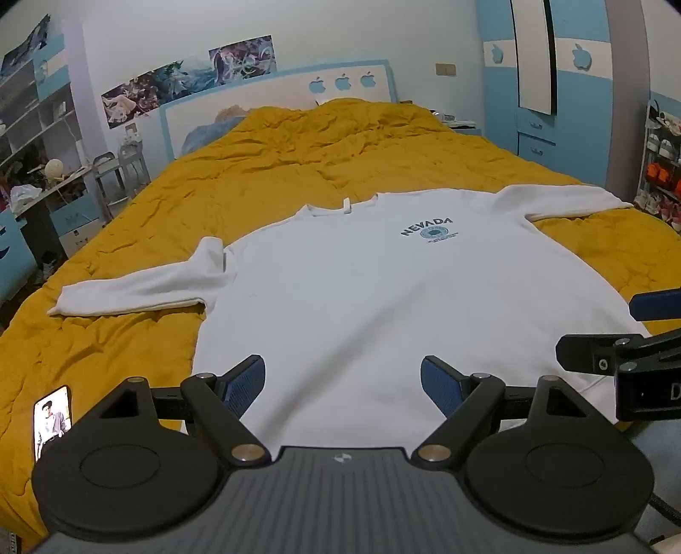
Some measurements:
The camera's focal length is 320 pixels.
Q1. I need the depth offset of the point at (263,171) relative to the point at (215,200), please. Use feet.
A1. 0.8 feet

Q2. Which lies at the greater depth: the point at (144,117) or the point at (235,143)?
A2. the point at (144,117)

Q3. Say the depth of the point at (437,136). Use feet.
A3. 4.1 feet

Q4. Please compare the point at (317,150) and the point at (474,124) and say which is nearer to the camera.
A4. the point at (317,150)

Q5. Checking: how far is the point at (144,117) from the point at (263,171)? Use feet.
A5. 4.5 feet

